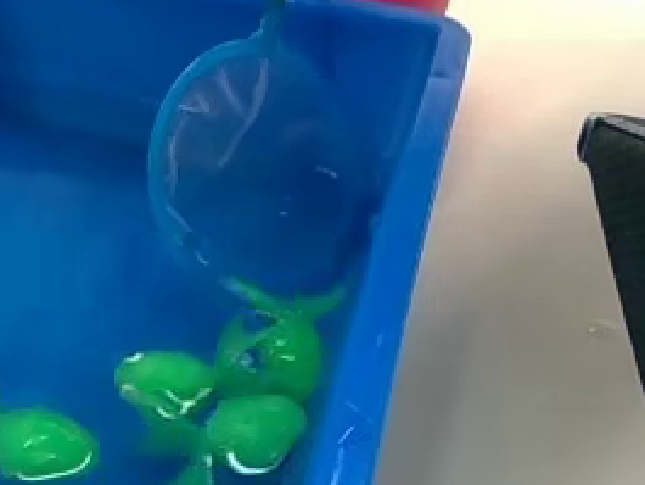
deeper of point (176, 413) and point (37, 76) = Point (37, 76)
estimated depth of point (164, 152) = 25 centimetres
estimated depth of point (636, 49) = 47 centimetres
nearer the camera, point (595, 47) or point (115, 452) = Point (115, 452)
camera depth of point (283, 113) = 27 centimetres
point (176, 413) to point (595, 47) dist = 32 centimetres
point (164, 152) ↔ point (37, 76) distance = 8 centimetres
point (636, 49) distance from point (115, 452) = 35 centimetres
